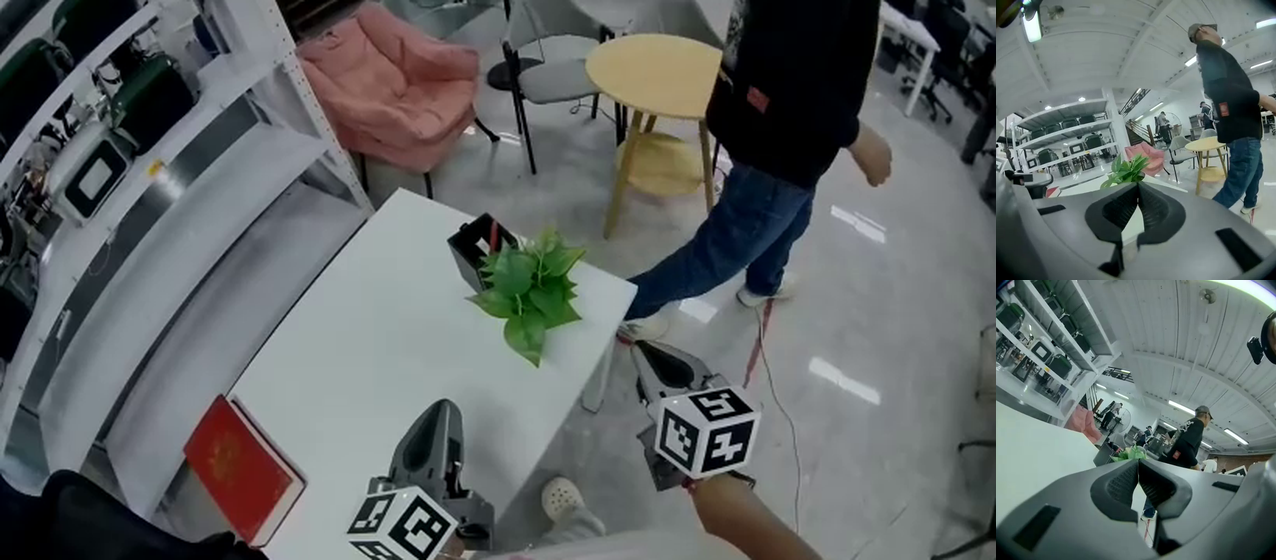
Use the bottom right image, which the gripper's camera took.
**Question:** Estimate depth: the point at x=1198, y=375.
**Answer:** Somewhere near 5.3 ft.

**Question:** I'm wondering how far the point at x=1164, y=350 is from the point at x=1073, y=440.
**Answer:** They're about 7.8 ft apart.

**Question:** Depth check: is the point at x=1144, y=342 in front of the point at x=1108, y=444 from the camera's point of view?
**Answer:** No

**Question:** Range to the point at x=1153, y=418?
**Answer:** 14.1 ft, roughly.

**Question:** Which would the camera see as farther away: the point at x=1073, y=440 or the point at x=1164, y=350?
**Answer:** It would be the point at x=1164, y=350.

